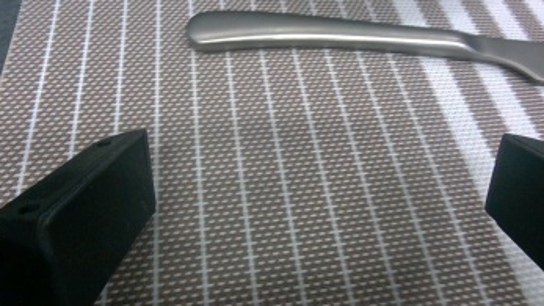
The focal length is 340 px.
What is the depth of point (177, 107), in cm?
11.5
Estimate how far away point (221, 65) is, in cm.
12.6
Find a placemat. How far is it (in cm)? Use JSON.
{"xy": [323, 146], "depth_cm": 11.4}
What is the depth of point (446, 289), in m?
0.10
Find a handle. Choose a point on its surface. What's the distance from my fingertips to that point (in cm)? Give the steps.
Where the fingertips would meet: at (317, 154), depth ~ 11.4 cm
Handle: at (220, 30), depth ~ 12.8 cm
Forward = object depth - fingertip depth = 12.8 - 11.4 = 1.4 cm
Right of the fingertips ~ -3.5 cm
Down from the fingertips ~ -4.6 cm
Distance = sqrt(forward**2 + right**2 + down**2) = sqrt(1.4**2 + (-3.5)**2 + (-4.6)**2) = 5.9 cm
